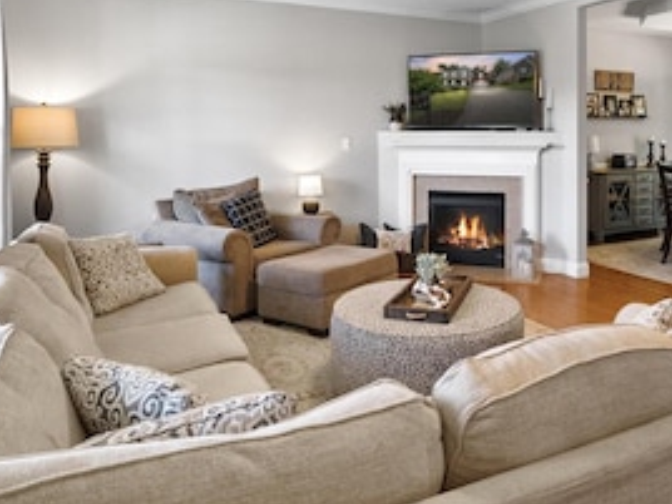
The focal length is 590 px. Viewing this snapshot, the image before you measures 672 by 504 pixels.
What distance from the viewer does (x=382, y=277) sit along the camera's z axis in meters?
4.09

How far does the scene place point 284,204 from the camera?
215 inches

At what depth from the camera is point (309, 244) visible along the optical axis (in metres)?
4.54

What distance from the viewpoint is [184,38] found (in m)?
4.80

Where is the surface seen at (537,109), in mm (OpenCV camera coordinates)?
(1862, -1325, 5075)

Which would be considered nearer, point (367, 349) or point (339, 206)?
point (367, 349)

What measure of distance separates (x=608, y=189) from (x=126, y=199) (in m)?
4.98

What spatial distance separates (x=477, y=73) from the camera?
5.22 meters

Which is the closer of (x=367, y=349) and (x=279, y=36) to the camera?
(x=367, y=349)

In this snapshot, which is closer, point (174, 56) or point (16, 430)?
point (16, 430)

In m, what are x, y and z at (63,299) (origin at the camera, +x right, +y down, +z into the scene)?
(-0.92, 0.13, 2.27)

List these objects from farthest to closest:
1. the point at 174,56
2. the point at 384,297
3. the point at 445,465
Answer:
the point at 174,56 → the point at 384,297 → the point at 445,465

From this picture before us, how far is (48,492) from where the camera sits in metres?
0.80

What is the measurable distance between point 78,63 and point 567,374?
4532 millimetres

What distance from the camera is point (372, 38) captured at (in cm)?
548

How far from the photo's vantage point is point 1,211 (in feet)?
13.3

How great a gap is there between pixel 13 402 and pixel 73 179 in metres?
3.85

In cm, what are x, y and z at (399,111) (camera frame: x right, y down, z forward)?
(64, -139, 552)

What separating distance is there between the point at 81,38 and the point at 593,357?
15.0 feet

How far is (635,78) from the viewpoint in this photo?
6.81 meters

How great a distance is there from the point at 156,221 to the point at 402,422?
3.86 m

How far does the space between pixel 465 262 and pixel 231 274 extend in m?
2.49

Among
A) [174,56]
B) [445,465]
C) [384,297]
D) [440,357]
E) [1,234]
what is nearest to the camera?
[445,465]
